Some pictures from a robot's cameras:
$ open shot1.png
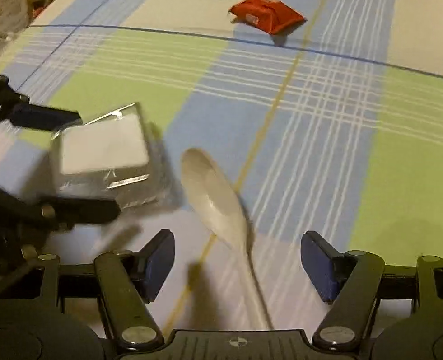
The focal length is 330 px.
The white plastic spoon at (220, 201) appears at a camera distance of 20 centimetres.
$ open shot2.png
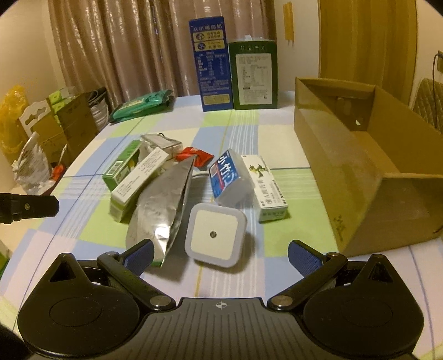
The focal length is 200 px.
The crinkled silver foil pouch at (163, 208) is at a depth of 25 centimetres.
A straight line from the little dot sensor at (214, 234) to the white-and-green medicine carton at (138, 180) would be 14 centimetres long.
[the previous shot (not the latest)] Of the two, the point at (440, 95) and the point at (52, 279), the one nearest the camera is the point at (52, 279).
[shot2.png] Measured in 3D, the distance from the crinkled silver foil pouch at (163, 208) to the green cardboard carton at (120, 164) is 15 centimetres.
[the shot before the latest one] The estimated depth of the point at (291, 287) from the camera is 17 centimetres.
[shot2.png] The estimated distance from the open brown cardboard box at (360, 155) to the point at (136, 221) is 26 centimetres.
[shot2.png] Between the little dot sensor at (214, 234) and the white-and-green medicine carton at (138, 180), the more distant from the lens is the white-and-green medicine carton.
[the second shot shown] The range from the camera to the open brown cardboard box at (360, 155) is 17 centimetres.
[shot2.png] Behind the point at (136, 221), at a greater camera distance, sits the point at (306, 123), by 10 centimetres.
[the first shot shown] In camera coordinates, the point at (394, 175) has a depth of 20 centimetres.
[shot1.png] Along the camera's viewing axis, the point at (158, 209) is 22 centimetres out.
